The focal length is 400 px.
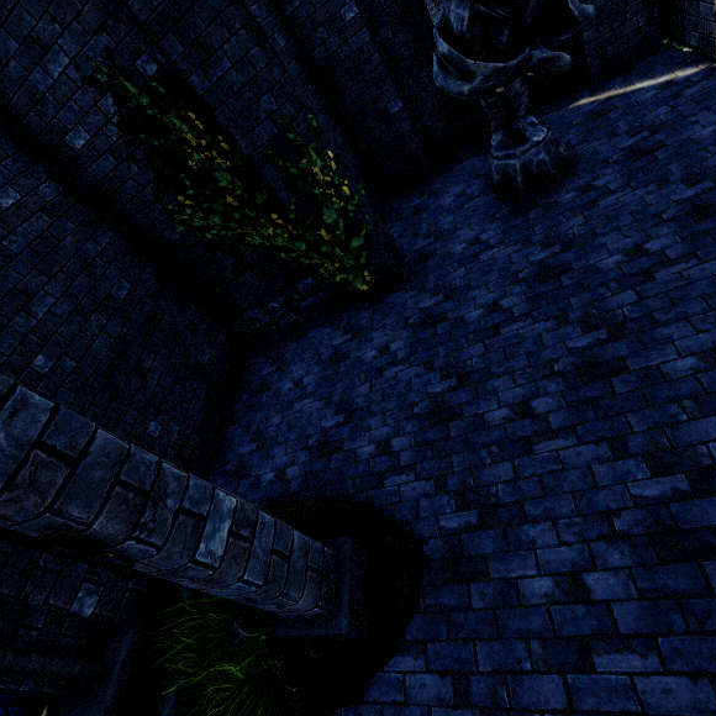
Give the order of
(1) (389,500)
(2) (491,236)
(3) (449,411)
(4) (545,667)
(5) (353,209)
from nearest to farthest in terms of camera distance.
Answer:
(4) (545,667) < (1) (389,500) < (3) (449,411) < (5) (353,209) < (2) (491,236)

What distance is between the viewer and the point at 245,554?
2.49 meters

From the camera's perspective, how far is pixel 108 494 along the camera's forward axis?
1.92 m

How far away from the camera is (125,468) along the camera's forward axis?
2.04 m

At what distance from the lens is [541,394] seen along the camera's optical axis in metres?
3.76

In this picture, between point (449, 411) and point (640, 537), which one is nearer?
point (640, 537)

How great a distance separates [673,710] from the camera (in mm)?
2182

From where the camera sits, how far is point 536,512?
3.16m

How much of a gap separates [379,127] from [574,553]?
727cm

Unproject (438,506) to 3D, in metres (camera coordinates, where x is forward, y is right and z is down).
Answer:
(3.63, 0.74, 1.37)

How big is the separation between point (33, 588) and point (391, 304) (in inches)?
203

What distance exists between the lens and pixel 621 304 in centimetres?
389

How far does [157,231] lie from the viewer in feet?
19.7

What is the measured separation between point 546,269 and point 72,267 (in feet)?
19.5

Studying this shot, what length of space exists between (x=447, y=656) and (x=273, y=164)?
532cm

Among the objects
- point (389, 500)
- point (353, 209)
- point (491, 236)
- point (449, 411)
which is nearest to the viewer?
point (389, 500)

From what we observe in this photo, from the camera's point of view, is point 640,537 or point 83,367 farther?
point 83,367

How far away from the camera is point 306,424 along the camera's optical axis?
5345 mm

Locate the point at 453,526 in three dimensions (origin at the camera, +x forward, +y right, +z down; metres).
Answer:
(3.44, 0.83, 1.47)

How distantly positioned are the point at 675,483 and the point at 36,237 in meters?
6.93

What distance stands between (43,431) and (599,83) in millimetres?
8724

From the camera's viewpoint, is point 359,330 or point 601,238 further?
point 359,330

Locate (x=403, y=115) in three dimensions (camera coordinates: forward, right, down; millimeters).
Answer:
(7140, 806, -4353)
